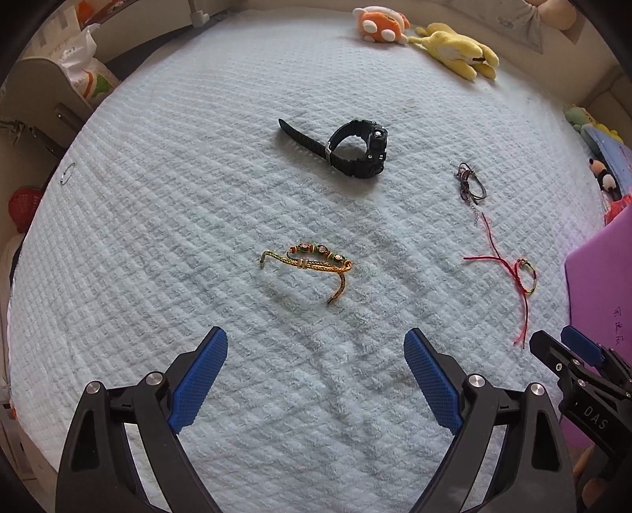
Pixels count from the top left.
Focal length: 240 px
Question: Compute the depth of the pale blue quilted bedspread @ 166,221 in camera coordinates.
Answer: 22.3 centimeters.

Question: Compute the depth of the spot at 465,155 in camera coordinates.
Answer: 26.8 centimeters.

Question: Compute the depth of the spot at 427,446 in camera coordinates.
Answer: 15.8 centimeters.

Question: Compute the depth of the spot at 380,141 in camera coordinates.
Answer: 21.0 centimeters.

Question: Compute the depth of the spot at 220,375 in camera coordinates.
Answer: 17.8 centimeters.

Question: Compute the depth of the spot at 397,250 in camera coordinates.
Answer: 21.5 centimeters.

